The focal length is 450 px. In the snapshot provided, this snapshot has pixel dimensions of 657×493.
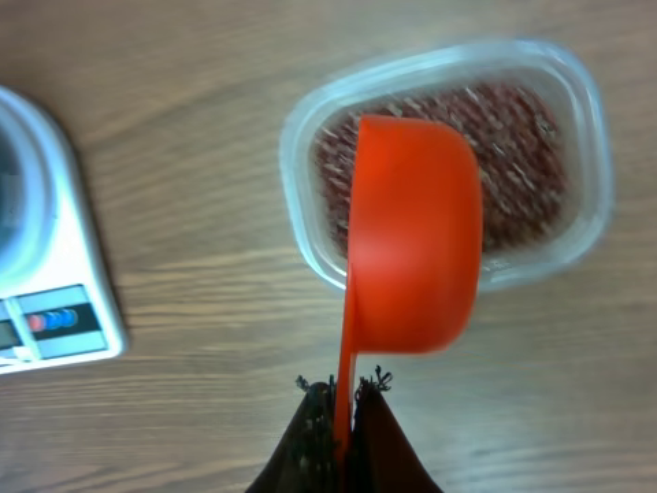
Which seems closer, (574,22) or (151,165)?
(574,22)

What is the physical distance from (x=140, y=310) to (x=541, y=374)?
299 mm

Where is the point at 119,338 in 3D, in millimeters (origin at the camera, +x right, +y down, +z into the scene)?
(-159, 71, 348)

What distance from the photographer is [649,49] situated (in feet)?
0.814

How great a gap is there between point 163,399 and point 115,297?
0.089m

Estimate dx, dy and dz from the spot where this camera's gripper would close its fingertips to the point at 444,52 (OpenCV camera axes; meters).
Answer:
(0.050, -0.127, 0.114)

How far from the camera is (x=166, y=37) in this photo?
0.315 metres

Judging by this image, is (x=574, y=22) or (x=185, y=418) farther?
(x=185, y=418)

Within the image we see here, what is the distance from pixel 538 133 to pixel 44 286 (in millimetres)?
357

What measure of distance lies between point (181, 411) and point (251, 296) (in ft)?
0.382

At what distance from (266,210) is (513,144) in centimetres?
16.9

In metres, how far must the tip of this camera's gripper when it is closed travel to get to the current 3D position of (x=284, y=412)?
0.265

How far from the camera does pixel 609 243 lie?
0.884 ft

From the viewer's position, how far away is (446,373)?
1.007 feet

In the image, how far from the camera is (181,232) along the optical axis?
33.6 centimetres

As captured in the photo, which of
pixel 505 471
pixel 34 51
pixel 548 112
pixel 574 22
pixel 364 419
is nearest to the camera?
pixel 364 419

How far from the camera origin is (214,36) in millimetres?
307

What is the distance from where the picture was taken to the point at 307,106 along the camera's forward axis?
0.226 meters

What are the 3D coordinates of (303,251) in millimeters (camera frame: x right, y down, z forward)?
(-13, 2, 240)

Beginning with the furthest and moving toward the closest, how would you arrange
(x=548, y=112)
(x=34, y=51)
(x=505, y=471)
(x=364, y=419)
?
(x=34, y=51), (x=505, y=471), (x=548, y=112), (x=364, y=419)

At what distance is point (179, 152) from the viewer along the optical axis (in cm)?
32.6

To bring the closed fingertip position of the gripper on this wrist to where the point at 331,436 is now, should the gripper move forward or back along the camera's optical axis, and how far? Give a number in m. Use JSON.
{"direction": "back", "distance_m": 0.025}

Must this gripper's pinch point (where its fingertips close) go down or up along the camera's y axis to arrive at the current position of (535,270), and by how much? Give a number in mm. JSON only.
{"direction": "up", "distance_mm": 22}

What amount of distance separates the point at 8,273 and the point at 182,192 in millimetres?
138

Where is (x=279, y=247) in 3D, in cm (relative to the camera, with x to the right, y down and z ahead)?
(-3.4, 0.0, 32.0)

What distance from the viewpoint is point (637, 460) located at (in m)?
0.286

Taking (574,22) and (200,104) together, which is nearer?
(574,22)
